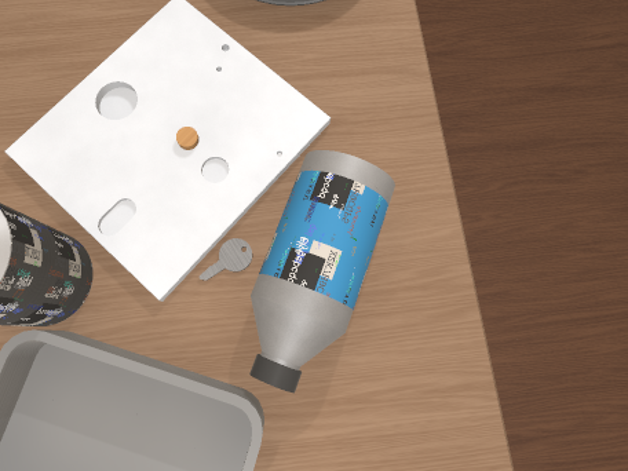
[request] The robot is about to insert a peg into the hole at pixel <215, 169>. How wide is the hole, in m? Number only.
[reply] 0.020
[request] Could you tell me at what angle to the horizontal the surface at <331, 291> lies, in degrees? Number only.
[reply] 25
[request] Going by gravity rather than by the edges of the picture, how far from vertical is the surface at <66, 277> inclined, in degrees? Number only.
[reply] 0
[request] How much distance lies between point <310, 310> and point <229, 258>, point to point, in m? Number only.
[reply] 0.089
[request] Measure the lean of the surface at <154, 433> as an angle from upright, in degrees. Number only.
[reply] 90
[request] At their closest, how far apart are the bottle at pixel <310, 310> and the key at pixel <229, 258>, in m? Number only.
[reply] 0.019
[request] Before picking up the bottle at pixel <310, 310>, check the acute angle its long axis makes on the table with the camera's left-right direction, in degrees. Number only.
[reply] 70
